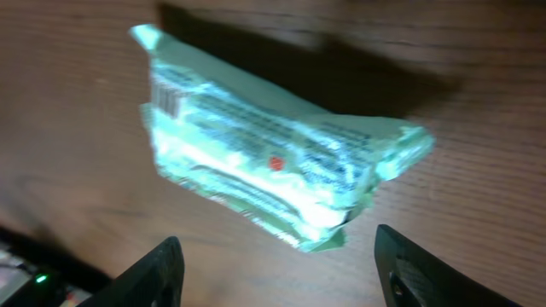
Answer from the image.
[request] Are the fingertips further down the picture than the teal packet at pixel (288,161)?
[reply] Yes.
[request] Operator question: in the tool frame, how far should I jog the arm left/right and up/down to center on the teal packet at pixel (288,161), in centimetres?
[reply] Shift 0.7 cm right and 2.7 cm up.
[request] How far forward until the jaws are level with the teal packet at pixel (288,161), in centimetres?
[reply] 1.6 cm in the pointing direction.
